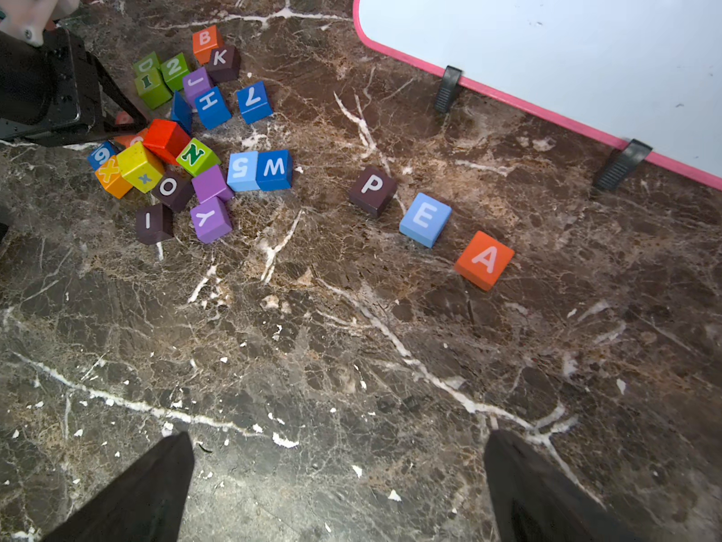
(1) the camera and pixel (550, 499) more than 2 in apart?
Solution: Yes.
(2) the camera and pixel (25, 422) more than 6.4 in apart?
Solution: Yes.
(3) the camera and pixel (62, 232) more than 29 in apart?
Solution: No.
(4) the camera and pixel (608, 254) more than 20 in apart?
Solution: No.
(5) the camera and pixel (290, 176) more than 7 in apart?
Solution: Yes.
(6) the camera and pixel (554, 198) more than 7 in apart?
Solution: Yes.
